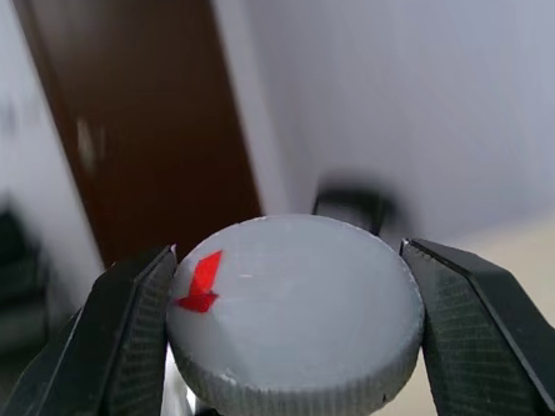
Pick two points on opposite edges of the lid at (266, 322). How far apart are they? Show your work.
Real span: about 4.5 cm
Endpoints: (168, 322), (421, 322)
Apparent span = 421 - 168 = 253 px
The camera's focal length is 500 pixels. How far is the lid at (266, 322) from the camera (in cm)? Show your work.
Distance from the camera = focal length * real span / apparent span = 500 * 4.5 / 253 = 8.9 cm
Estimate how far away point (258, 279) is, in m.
0.095
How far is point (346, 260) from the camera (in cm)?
9.9
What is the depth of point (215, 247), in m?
0.105
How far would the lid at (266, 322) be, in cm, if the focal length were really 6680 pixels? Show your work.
Distance from the camera = focal length * real span / apparent span = 6680 * 4.5 / 253 = 118.8 cm
